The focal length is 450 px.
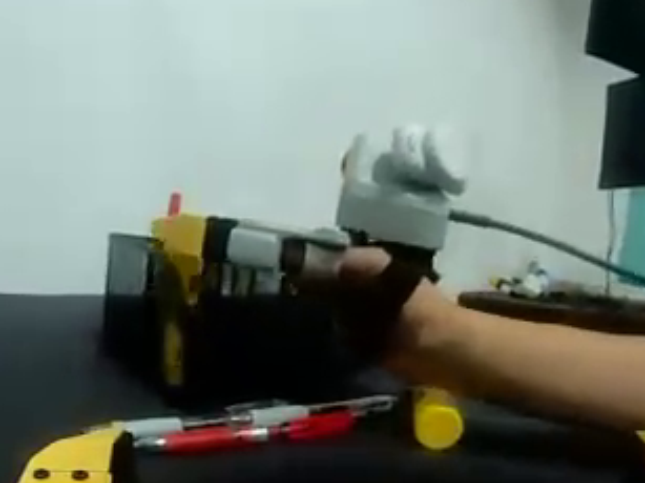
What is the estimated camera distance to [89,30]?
0.493 meters

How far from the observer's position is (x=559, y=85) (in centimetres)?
190.9

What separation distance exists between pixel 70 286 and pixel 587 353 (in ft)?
1.915

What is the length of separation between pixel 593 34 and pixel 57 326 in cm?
70.9

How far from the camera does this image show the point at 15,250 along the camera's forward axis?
467 millimetres

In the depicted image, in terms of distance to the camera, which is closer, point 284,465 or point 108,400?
point 284,465

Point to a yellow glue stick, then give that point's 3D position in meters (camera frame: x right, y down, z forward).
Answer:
(435,418), at (0.065, 0.105, 0.241)

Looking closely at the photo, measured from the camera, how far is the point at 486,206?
4.586 feet

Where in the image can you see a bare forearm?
(597,368)

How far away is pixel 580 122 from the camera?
80.82 inches

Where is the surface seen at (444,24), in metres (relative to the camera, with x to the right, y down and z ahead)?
(0.332, -0.619, 1.119)

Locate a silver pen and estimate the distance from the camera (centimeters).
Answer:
[244, 414], 24.0 centimeters

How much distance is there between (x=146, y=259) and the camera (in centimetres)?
29.5

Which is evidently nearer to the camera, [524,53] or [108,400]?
[108,400]

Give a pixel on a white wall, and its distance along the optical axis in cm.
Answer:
(114, 11), 51.4 cm

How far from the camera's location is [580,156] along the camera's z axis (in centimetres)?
207.9

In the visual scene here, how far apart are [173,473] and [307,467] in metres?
0.068

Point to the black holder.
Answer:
(244, 337)

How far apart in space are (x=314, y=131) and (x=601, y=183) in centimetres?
88.1

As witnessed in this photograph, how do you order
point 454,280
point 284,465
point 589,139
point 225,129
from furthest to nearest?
point 589,139 > point 454,280 > point 225,129 > point 284,465

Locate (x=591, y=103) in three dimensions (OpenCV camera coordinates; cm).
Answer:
(142.7, -75.1, 199.3)

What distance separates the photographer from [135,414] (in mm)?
232
